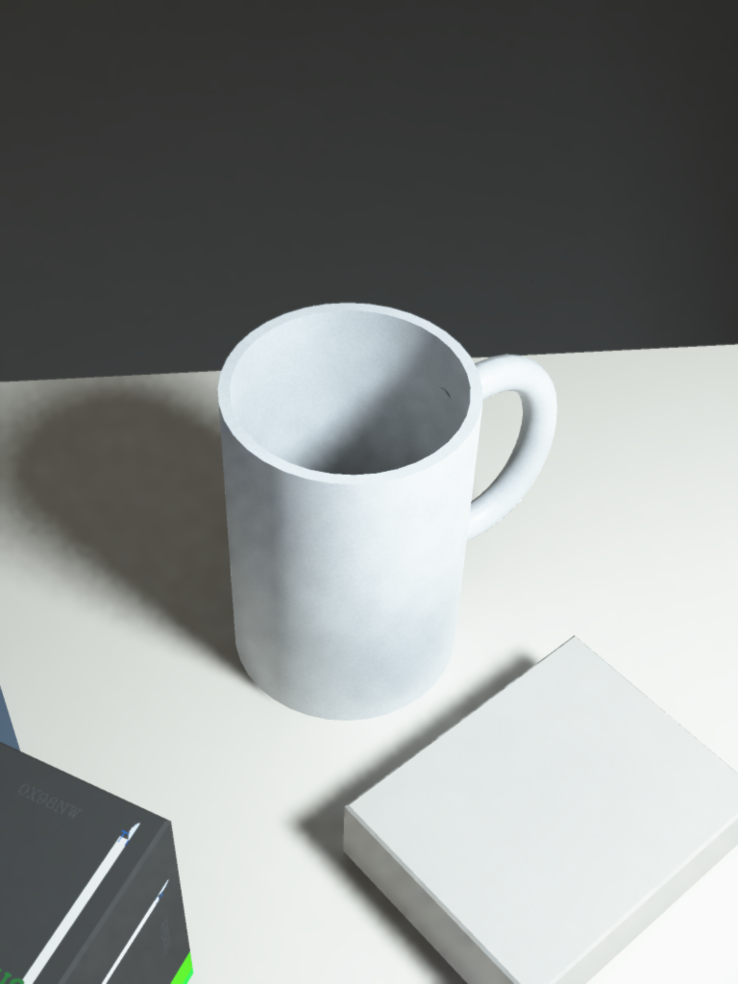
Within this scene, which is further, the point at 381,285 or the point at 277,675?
the point at 381,285

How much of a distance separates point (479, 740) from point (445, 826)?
0.027 m

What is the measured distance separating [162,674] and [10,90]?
1.552m

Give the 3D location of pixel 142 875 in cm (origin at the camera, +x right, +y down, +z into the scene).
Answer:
(-4.6, 7.9, 29.1)

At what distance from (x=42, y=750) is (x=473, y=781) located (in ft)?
0.398

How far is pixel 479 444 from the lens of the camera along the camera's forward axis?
48.0 centimetres

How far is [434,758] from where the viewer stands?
0.367 metres

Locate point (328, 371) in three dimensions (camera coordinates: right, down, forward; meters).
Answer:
(-0.011, -0.033, 0.389)

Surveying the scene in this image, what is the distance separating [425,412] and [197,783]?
0.119m

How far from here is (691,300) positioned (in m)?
1.554

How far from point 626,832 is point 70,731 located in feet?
0.510

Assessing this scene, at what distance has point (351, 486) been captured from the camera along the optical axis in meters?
0.332

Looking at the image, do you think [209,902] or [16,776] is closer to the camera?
[16,776]

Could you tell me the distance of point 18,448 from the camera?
1.553 ft

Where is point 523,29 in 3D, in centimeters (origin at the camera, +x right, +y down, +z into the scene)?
(21.1, -63.3, 194.2)

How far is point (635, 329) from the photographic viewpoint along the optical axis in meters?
1.518

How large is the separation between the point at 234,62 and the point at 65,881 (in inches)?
67.25

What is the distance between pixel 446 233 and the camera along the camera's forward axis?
5.330 feet

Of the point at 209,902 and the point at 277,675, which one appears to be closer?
the point at 209,902

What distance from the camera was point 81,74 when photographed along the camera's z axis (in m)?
1.834

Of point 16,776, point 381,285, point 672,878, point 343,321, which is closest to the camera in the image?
point 16,776

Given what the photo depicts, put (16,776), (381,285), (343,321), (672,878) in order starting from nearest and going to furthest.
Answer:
(16,776)
(672,878)
(343,321)
(381,285)

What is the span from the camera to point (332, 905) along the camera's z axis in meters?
0.365
